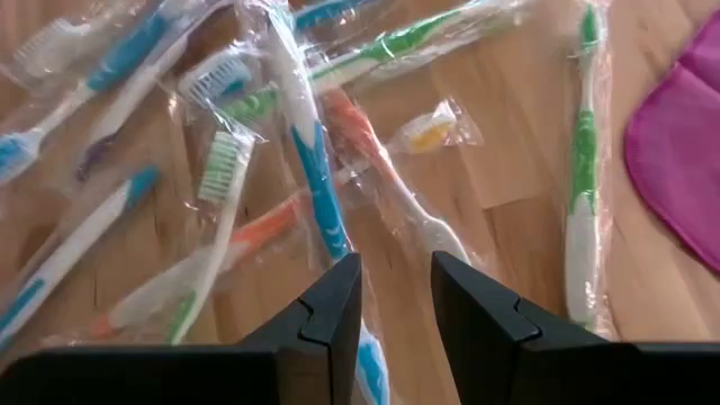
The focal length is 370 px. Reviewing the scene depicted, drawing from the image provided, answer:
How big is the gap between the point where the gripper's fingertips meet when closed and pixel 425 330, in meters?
0.064

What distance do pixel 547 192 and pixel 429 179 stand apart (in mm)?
61

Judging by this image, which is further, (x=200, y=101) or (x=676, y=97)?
(x=676, y=97)

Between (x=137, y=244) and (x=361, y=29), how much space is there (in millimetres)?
152

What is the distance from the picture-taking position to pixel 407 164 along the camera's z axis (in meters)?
0.179

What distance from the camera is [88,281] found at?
14.9cm

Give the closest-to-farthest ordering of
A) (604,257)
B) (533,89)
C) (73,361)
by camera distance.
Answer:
(73,361) < (604,257) < (533,89)

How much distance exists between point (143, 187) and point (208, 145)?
1.32 inches

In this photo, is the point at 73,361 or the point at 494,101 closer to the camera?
the point at 73,361

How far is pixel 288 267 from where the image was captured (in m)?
0.161

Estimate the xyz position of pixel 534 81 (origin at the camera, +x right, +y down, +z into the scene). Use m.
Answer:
(0.093, -0.067, 0.202)

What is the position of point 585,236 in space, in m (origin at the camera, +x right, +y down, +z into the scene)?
(0.106, 0.017, 0.176)

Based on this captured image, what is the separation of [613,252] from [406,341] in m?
0.112

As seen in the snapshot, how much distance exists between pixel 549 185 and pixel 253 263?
5.86 inches

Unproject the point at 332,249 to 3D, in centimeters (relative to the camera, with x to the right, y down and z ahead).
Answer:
(-1.6, 2.1, 16.1)

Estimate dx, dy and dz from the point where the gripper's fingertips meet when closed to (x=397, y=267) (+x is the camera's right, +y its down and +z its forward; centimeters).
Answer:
(0.3, 1.1, 5.6)

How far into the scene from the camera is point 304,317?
0.065m

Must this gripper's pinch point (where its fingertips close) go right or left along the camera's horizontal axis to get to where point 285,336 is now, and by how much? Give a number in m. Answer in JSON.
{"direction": "left", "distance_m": 0.024}

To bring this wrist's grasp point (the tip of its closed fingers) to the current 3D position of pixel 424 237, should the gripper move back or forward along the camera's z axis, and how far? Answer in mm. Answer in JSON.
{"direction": "forward", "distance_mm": 62}

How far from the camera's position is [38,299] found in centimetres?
14.3

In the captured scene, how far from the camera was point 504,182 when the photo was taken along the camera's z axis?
0.600 feet

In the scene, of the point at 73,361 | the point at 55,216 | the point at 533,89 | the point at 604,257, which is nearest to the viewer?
the point at 73,361

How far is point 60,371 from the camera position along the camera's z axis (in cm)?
3.4

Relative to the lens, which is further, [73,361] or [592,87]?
[592,87]

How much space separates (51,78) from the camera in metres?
0.168

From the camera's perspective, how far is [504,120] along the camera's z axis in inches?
7.59

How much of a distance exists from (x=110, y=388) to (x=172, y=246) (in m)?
0.136
